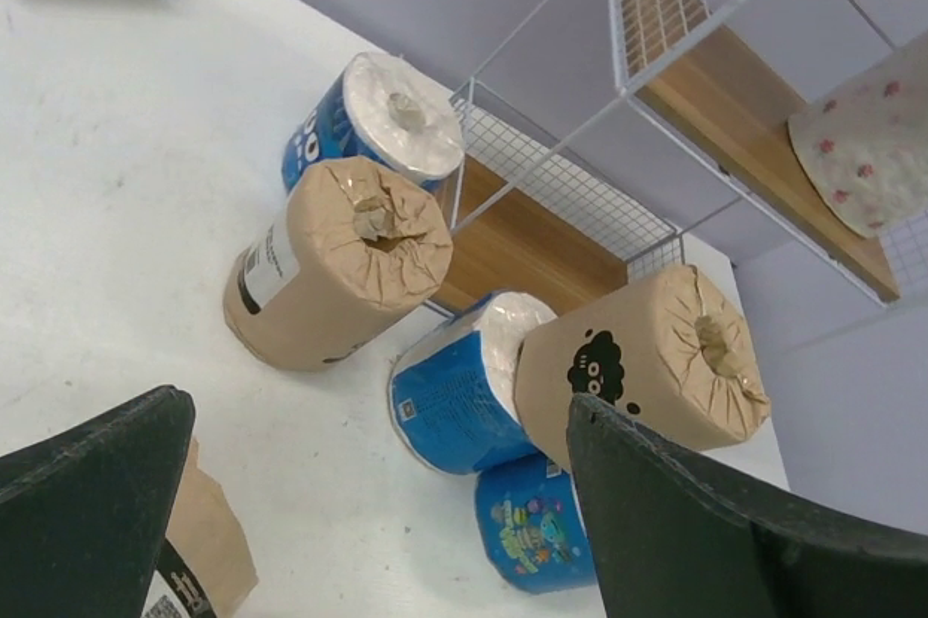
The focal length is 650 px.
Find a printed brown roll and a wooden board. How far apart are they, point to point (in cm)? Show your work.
Printed brown roll: at (650, 349), depth ≈ 33.5 cm
Wooden board: at (522, 252), depth ≈ 64.1 cm
Gap across the image ≈ 8.8 cm
Depth gap = 64.1 - 33.5 = 30.6 cm
Total distance = sqrt(gap across the image^2 + depth gap^2) = sqrt(8.8^2 + 30.6^2) = 31.8 cm
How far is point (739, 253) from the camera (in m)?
0.96
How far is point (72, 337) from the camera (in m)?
0.38
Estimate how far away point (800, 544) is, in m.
0.07
